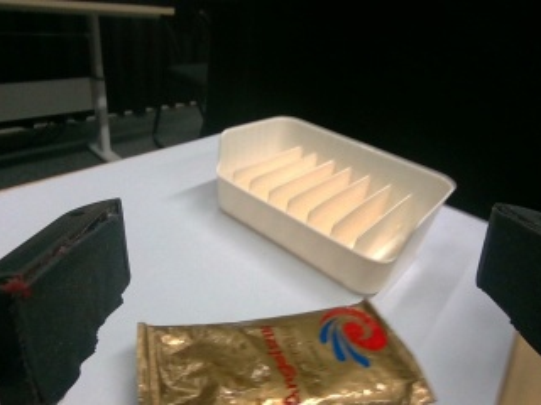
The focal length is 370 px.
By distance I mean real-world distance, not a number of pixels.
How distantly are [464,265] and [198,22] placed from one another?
1816 millimetres

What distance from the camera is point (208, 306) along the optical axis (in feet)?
1.033

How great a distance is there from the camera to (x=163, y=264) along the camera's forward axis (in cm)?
35.2

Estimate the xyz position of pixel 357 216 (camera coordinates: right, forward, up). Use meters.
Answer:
(0.087, 0.369, -0.014)

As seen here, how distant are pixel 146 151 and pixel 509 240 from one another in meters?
2.125

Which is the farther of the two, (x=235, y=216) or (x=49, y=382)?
(x=235, y=216)

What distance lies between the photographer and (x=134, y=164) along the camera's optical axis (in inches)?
20.28

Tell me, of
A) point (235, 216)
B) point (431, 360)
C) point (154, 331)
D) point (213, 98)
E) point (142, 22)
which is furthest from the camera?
point (142, 22)

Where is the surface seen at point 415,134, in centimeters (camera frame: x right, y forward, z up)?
(30.3, 77.0, 14.4)

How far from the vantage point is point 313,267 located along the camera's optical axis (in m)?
0.376

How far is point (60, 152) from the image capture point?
188.5cm

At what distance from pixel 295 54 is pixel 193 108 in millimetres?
1837

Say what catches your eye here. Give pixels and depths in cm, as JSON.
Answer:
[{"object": "packet", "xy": [279, 356], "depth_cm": 25.1}]

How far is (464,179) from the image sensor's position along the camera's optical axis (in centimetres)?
69.9

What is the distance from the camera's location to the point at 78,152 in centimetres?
191.3

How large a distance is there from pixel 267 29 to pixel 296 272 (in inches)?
39.07

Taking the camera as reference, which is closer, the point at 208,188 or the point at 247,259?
the point at 247,259

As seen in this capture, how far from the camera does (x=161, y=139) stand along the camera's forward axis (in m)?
2.196
